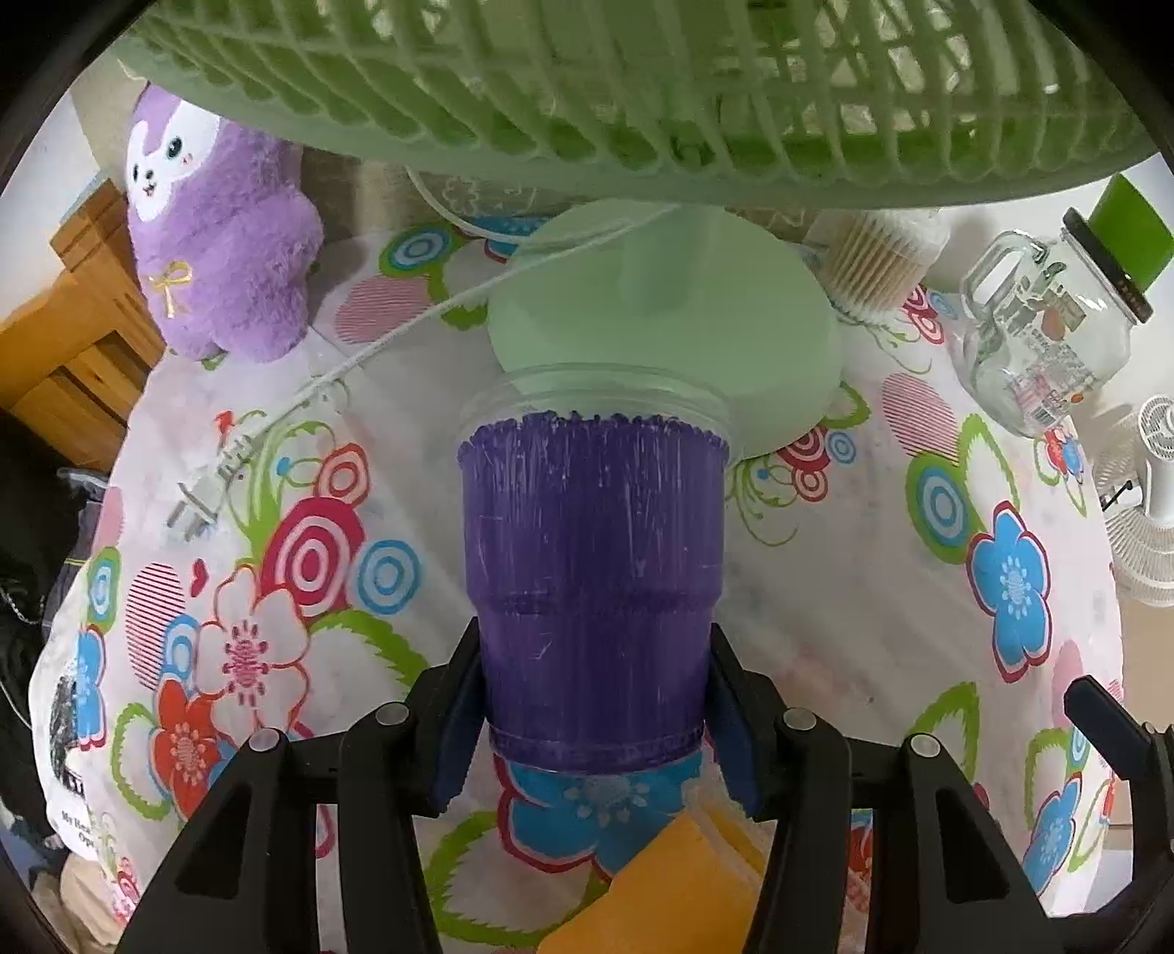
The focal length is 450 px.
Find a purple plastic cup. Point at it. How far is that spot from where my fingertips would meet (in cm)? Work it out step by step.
Where the fingertips would meet: at (590, 628), depth ≈ 13.1 cm
Purple plastic cup: at (593, 472), depth ≈ 8.5 cm
Ahead = object depth - fingertip depth = 8.5 - 13.1 = -4.6 cm
Right of the fingertips ≈ 0.1 cm
Down from the fingertips ≈ -4.2 cm
Straight-line distance = sqrt(ahead^2 + right^2 + down^2) = sqrt((-4.6)^2 + 0.1^2 + (-4.2)^2) = 6.2 cm
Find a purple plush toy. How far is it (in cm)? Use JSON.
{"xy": [242, 269], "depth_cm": 14.4}
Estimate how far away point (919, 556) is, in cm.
16.2
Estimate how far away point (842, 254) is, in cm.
19.3
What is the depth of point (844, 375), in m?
0.196
